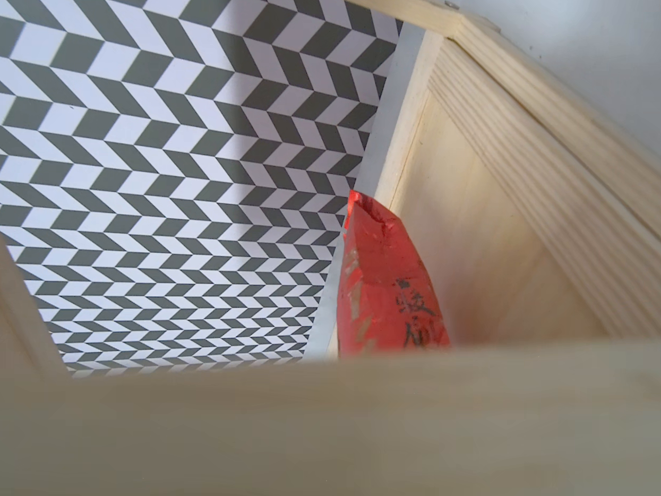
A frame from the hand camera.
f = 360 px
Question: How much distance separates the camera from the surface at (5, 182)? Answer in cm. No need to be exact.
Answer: 34 centimetres

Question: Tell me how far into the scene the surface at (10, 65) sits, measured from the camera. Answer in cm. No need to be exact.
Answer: 28 centimetres

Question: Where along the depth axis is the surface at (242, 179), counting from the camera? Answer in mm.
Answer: 359 millimetres

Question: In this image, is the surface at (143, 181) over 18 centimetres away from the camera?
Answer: yes

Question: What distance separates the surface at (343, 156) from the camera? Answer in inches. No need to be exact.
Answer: 14 inches

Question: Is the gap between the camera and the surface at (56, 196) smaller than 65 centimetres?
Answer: yes

